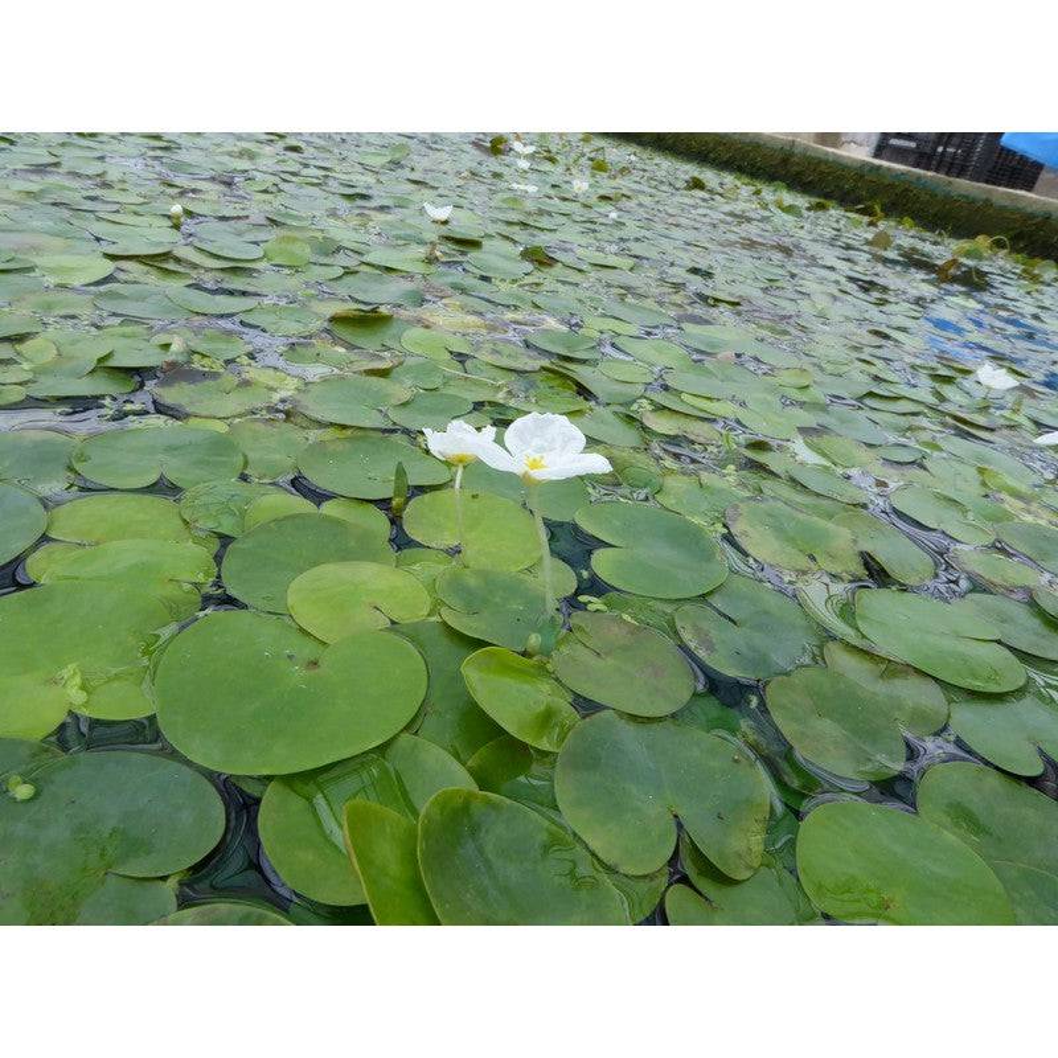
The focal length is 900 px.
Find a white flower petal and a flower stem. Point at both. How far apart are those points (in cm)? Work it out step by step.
White flower petal: pixel (544, 435), depth ≈ 24.9 cm
Flower stem: pixel (542, 546), depth ≈ 24.2 cm
Gap across the image ≈ 3.1 cm
Depth gap = 24.9 - 24.2 = 0.7 cm
Straight-line distance = √(gap across the image² + depth gap²) = √(3.1² + 0.7²) = 3.2 cm
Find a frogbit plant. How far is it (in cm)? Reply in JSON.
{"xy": [544, 464], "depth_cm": 24.1}
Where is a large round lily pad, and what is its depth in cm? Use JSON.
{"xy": [282, 693], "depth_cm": 21.9}
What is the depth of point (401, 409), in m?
0.366
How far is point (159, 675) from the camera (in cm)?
21.8
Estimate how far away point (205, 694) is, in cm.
21.6
